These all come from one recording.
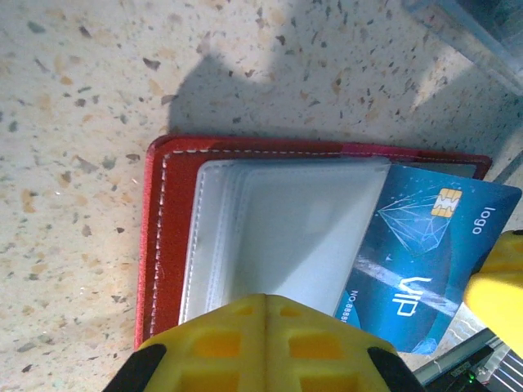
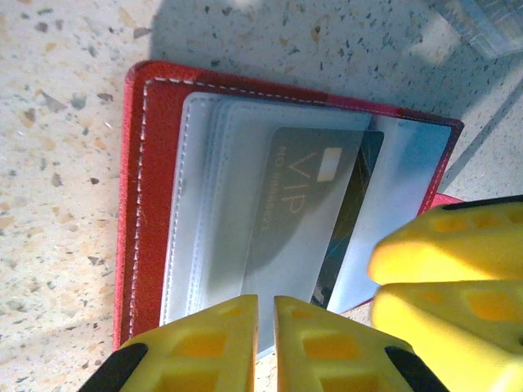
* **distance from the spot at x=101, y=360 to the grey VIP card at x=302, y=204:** 7.4 cm
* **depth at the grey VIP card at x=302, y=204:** 9.8 cm
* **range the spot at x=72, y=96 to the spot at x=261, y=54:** 4.5 cm
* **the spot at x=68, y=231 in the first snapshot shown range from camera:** 6.8 cm
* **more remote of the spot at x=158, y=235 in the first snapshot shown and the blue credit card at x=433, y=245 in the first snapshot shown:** The blue credit card at x=433, y=245 in the first snapshot shown
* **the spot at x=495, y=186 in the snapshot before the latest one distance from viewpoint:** 11.0 cm
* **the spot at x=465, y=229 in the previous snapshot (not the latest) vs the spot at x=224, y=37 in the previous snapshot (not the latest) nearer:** The spot at x=224, y=37 in the previous snapshot (not the latest)
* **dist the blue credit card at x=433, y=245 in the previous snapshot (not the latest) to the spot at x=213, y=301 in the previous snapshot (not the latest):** 8.4 cm
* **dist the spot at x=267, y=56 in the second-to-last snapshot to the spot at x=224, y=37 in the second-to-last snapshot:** 1.2 cm
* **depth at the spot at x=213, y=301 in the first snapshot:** 8.7 cm
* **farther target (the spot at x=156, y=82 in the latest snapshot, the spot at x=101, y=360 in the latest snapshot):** The spot at x=101, y=360 in the latest snapshot
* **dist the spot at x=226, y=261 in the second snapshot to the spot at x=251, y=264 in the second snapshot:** 1.0 cm
